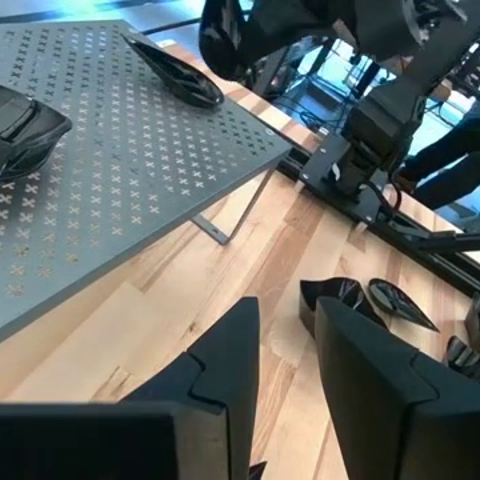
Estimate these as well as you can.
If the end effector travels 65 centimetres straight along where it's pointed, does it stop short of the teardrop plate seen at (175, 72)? No
